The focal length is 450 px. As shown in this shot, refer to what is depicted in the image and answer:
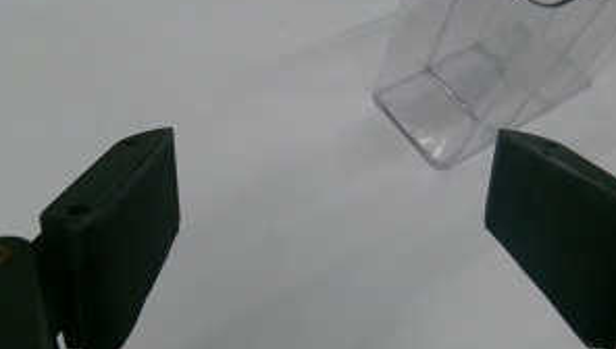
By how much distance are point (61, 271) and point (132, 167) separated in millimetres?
22

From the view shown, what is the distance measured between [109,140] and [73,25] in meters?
0.092

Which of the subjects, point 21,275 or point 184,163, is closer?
point 21,275

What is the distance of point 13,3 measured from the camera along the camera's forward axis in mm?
269

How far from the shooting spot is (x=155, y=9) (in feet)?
0.906

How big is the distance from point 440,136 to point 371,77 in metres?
0.063

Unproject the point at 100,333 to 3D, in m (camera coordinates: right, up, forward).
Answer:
(-0.032, -0.025, 0.071)

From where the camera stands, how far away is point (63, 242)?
67mm

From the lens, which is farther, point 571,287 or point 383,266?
point 383,266

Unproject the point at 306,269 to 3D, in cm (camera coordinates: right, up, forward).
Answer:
(0.0, -4.1, 19.8)

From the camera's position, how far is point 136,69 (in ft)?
0.819

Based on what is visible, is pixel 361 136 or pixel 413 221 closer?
pixel 413 221

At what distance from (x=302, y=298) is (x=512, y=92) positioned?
0.122m

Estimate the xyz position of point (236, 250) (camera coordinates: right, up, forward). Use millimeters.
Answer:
(-32, -33, 200)

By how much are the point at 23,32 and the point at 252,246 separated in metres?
0.191

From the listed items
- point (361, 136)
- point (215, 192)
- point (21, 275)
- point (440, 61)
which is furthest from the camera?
point (361, 136)

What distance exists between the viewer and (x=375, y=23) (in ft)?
0.923

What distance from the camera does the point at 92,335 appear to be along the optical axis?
7.0 centimetres

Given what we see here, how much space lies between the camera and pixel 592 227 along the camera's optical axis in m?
0.078

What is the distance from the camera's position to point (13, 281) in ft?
0.205

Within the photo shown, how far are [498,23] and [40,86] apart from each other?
22.6cm

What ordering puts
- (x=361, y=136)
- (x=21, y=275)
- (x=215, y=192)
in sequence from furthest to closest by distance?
(x=361, y=136), (x=215, y=192), (x=21, y=275)

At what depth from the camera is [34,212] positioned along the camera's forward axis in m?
0.201
